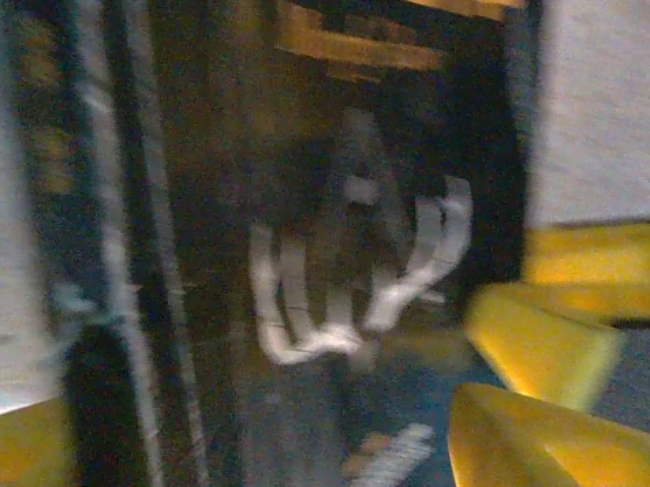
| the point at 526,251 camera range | 6.4in. |
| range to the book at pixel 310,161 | 4.4in. |
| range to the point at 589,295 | 5.7in. |
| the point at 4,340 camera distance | 4.2in. |
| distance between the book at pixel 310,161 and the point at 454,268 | 2.2in. |
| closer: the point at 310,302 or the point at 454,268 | The point at 310,302. |
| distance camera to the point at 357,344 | 5.2in. |
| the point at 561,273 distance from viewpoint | 6.8in. |
